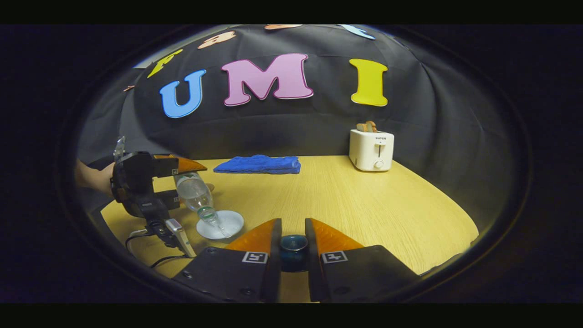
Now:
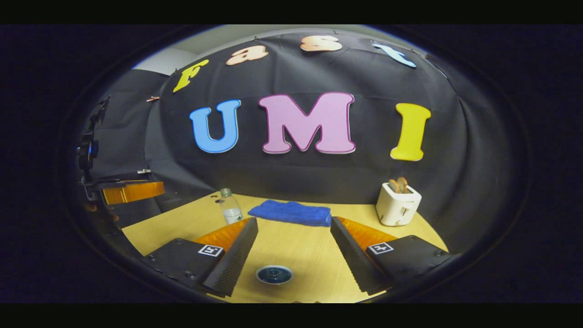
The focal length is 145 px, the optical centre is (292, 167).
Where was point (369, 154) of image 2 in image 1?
[330, 100]
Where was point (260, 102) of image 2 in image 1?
[223, 67]
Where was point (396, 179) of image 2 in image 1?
[363, 122]
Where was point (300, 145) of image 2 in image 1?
[259, 95]
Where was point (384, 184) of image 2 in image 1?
[353, 129]
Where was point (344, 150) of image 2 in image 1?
[302, 95]
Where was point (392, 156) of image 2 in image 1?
[354, 100]
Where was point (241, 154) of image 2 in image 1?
[205, 114]
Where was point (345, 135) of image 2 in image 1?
[301, 83]
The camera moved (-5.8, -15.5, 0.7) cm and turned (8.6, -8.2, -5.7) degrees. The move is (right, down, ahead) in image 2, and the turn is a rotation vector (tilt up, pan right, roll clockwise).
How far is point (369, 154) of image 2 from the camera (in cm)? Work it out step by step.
In image 1: (330, 100)
Lens distortion: too large to triangulate
Depth ~ 53.7 cm
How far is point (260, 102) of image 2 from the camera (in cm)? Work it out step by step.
In image 1: (223, 67)
Lens distortion: too large to triangulate
Depth ~ 56.8 cm
